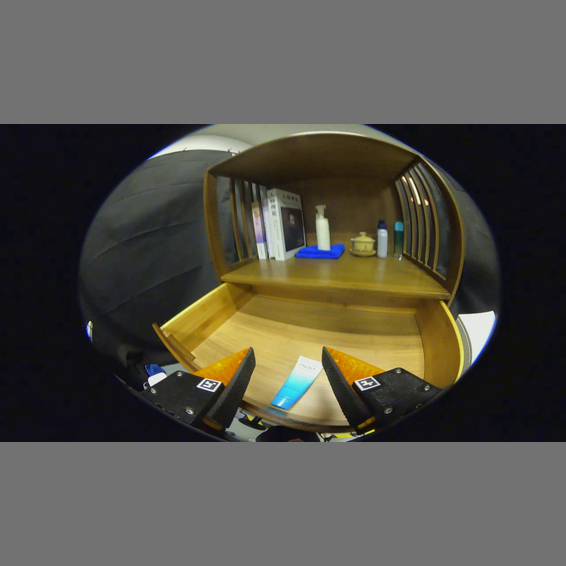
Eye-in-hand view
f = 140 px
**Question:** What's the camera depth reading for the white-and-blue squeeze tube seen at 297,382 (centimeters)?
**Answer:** 17.1 centimeters.

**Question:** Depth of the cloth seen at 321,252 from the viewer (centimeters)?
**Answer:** 41.6 centimeters.

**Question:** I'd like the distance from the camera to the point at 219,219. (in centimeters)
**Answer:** 79.9 centimeters.

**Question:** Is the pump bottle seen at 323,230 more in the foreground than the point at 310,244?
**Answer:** Yep.

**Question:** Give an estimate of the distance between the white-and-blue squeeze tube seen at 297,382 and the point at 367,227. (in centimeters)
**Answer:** 57.5 centimeters.

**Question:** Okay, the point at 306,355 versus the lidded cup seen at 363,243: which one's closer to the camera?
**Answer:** The point at 306,355.

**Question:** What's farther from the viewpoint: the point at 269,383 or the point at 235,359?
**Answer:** The point at 269,383.

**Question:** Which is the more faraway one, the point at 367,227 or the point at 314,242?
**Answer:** The point at 314,242.

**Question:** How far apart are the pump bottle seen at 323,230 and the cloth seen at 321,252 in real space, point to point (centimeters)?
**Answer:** 9.5 centimeters.

